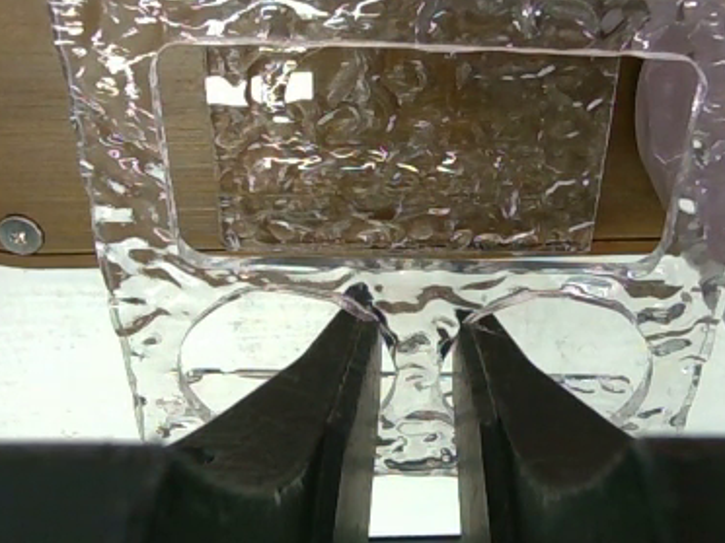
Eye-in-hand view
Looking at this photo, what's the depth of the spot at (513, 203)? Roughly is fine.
13 cm
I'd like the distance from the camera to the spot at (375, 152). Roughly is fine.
12 cm
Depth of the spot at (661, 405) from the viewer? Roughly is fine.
13 cm
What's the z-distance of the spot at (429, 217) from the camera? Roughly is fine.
13 cm
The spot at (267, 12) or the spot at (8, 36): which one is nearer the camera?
the spot at (267, 12)
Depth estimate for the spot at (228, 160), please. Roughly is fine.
13 cm
